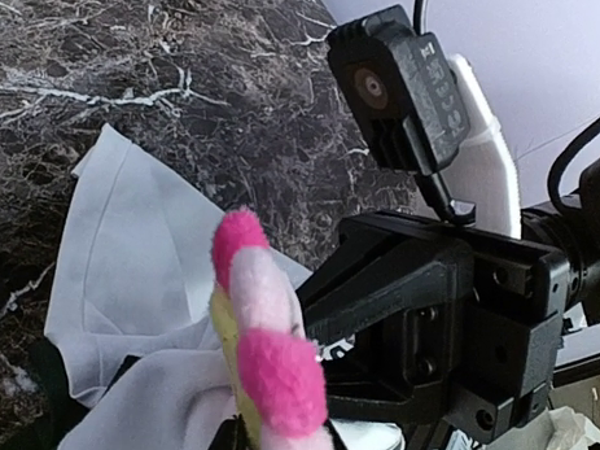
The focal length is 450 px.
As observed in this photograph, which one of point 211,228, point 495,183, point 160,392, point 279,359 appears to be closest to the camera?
point 279,359

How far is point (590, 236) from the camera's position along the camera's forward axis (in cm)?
17.8

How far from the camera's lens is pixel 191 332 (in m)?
0.240

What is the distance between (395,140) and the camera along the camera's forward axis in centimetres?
14.2

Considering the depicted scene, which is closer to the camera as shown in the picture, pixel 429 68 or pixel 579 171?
pixel 429 68

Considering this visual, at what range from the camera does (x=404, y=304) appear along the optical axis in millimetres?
132

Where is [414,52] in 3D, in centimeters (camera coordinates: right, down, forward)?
(3.5, -5.0, 12.3)

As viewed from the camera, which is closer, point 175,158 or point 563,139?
point 175,158

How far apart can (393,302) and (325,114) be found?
1.317 feet

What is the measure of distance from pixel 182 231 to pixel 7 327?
12.5 centimetres

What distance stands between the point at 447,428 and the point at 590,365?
44.6 cm

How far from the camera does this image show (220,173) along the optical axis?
13.57 inches

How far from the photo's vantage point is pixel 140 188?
25.4cm

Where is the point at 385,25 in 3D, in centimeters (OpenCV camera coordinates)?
(2.7, -5.9, 12.3)

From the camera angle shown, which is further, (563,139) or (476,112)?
(563,139)

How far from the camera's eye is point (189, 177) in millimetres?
321

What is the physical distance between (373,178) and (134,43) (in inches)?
12.45

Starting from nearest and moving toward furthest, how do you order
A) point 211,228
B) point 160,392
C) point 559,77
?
1. point 160,392
2. point 211,228
3. point 559,77

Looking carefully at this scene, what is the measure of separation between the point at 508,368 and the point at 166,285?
0.625ft

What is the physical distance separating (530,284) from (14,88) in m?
0.293

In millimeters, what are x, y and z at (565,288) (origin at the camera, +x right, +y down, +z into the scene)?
(85, 21, 125)

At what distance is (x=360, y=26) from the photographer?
125 millimetres

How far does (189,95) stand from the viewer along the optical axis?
1.153ft
